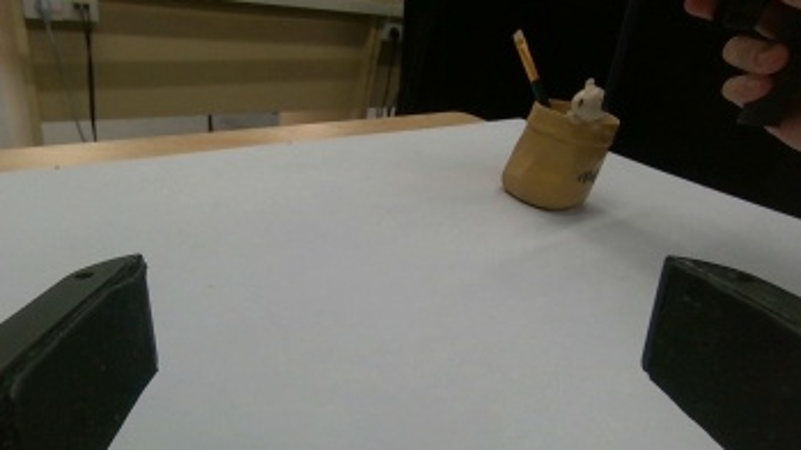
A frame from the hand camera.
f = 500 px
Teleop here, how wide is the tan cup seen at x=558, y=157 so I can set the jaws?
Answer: 7.1 centimetres.
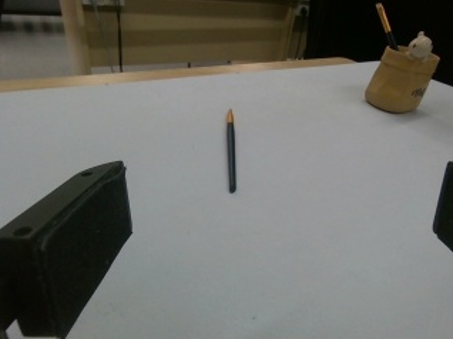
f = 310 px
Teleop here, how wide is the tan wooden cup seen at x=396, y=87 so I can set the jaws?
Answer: 7.0 centimetres.
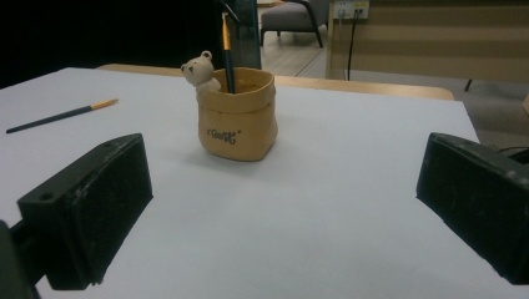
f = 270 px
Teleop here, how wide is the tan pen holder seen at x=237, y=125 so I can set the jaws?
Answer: 7.5 centimetres.
